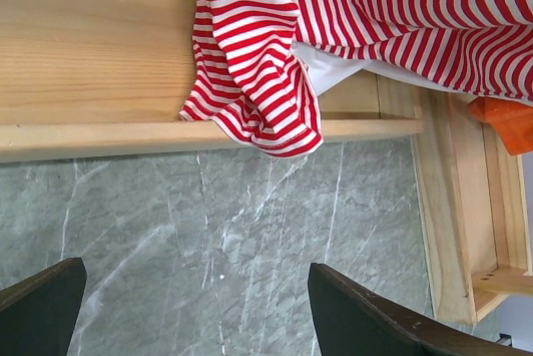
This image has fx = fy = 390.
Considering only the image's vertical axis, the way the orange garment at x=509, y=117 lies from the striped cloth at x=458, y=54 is down.
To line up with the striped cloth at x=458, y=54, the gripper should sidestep right.
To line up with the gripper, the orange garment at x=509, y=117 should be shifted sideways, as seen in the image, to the left.
